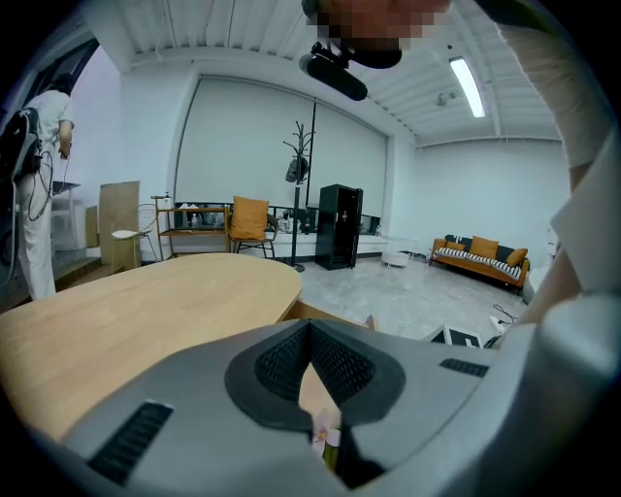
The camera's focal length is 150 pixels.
the orange chair @ (250, 217) camera depth:
1.43 m
3D distance between the spot at (352, 267) and the orange chair @ (250, 217):
1.38 m
extra depth of the spot at (390, 150) over the spot at (229, 269):
2.00 m
camera depth of the spot at (361, 278):
1.62 m
more distant of the spot at (390, 190) / the spot at (189, 345):
the spot at (390, 190)
more distant: the spot at (352, 267) or the spot at (206, 274):
the spot at (352, 267)
spatial distance the spot at (361, 278) to the spot at (229, 269):
1.50 m
